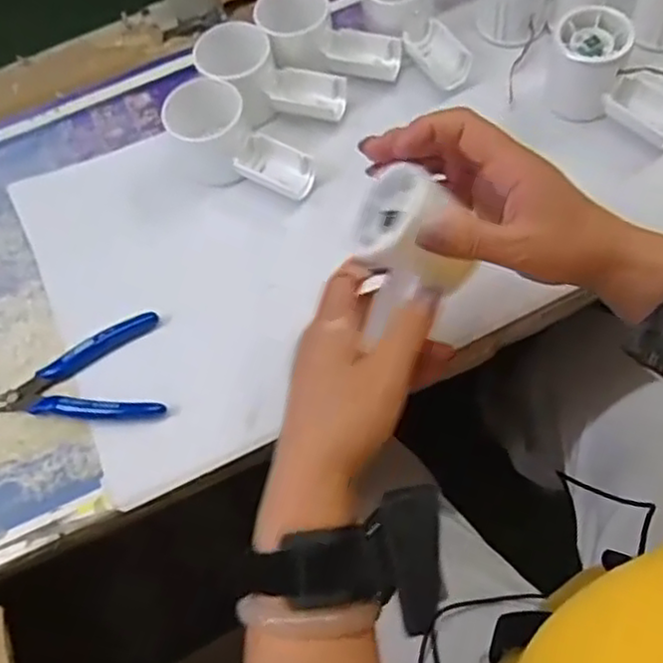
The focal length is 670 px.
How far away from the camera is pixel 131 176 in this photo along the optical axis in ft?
1.863

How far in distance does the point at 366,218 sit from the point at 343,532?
175 millimetres

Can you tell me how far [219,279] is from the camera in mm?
518

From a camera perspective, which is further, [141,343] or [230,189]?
[230,189]

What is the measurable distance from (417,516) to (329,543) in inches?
1.93

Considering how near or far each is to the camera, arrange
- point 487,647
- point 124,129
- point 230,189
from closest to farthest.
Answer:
point 487,647
point 230,189
point 124,129

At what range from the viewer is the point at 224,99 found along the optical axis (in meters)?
0.535

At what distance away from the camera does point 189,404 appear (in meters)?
0.469

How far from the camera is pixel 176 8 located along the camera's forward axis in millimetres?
648

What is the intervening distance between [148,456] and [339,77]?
327 mm

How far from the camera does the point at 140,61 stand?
63.5 centimetres

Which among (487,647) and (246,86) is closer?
(487,647)

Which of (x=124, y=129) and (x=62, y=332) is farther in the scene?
(x=124, y=129)

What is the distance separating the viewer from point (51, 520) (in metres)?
0.441

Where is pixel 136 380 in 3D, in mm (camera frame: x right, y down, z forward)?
(-133, 36, 479)

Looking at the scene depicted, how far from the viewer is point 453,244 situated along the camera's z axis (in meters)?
0.345

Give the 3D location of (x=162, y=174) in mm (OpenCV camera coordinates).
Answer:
(-131, -122, 563)

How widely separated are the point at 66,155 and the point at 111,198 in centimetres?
6.3

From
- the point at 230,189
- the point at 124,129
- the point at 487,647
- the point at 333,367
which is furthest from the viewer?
the point at 124,129

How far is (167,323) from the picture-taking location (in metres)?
0.501

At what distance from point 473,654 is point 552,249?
0.318 metres

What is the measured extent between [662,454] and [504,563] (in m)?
0.170

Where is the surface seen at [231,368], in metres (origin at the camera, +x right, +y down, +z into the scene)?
(-0.068, 0.028, 0.479)
